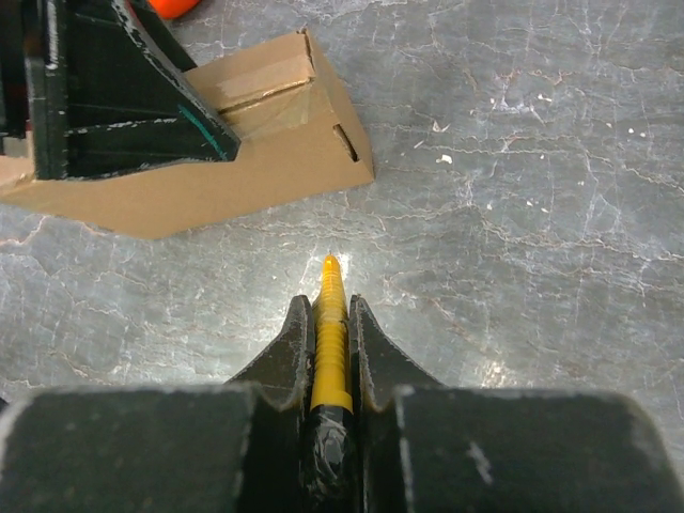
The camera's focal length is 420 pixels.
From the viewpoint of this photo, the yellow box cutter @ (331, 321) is 12.6 cm away.
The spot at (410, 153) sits 30.6 cm from the camera.
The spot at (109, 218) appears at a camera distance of 28.2 cm.
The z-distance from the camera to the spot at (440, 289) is 29.1 cm.
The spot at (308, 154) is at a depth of 25.1 cm.
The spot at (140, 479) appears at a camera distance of 3.0 cm.
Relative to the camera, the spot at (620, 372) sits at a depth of 25.7 cm.
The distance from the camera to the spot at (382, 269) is 30.3 cm.
